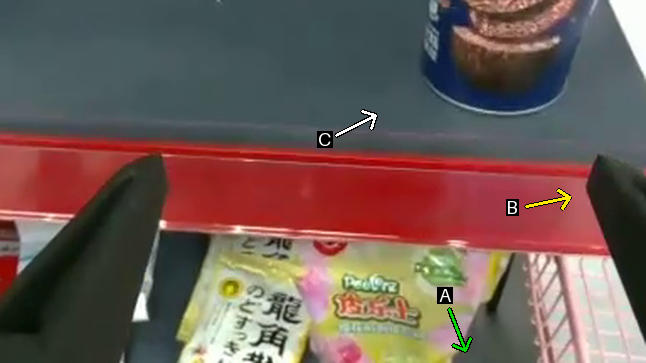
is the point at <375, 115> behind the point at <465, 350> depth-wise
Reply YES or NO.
NO
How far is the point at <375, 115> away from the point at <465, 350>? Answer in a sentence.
Measured point to point, the point at <375, 115> and the point at <465, 350> are 475 mm apart.
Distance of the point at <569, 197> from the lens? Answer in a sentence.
Looking through the camera, the point at <569, 197> is about 221 mm away.
